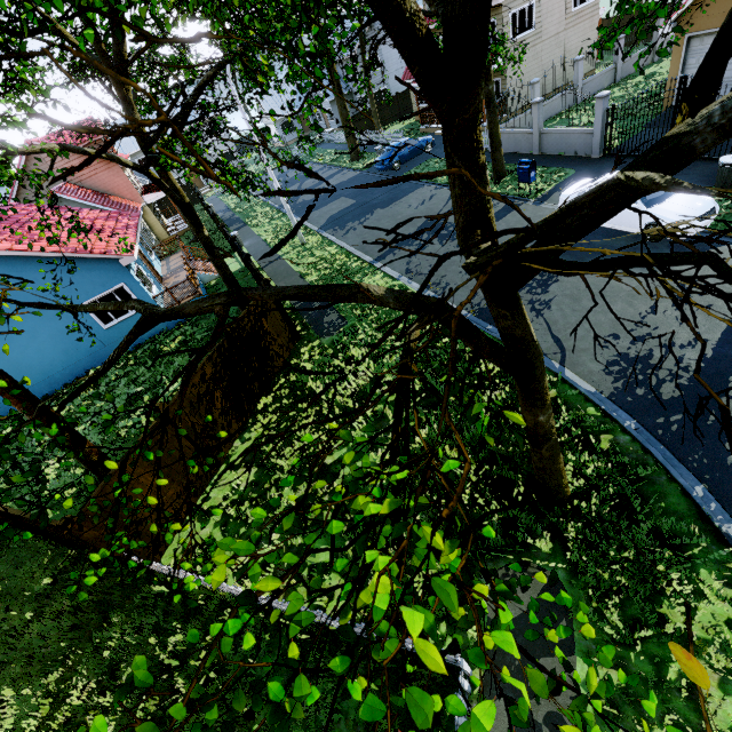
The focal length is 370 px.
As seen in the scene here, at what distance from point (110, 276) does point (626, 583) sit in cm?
1979

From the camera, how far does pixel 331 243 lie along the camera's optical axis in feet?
66.1

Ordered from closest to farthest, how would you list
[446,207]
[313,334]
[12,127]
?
[12,127]
[313,334]
[446,207]

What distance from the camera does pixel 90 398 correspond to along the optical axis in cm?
1577

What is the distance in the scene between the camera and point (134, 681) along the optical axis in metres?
2.09

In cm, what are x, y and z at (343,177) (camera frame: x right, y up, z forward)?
(-178, 1504, 2925)

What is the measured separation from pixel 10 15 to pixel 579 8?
30128 millimetres

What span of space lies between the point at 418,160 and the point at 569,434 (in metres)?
23.8

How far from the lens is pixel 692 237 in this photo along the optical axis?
1.65 m

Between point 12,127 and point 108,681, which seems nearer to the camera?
point 12,127

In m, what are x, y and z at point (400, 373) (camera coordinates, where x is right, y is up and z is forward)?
(0.31, -0.07, 3.30)

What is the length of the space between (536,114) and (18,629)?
26506 mm

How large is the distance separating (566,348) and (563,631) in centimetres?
845

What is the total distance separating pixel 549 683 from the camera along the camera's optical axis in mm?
2457

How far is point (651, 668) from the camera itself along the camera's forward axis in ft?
16.3

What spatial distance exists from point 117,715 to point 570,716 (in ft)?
27.0

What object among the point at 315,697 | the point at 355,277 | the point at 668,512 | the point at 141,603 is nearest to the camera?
the point at 315,697

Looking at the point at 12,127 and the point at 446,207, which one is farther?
the point at 446,207

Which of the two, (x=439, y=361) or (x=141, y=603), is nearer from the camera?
(x=141, y=603)

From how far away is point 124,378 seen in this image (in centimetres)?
1597

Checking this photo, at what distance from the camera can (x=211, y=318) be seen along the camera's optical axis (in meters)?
17.1

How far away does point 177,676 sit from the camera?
255 inches

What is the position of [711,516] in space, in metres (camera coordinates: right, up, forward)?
(5.67, -2.47, 6.00)
